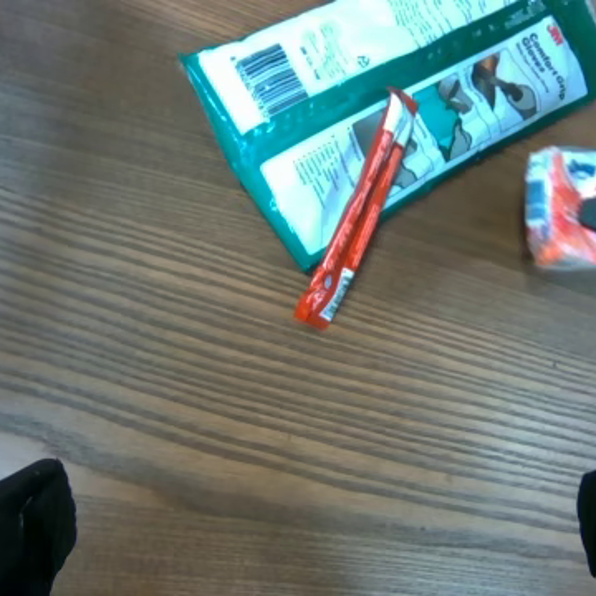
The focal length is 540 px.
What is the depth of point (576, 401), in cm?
37.6
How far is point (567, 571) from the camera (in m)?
0.367
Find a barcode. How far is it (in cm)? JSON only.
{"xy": [264, 68], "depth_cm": 31.1}
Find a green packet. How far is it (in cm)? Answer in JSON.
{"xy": [504, 63], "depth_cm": 35.9}
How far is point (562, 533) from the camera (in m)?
0.368
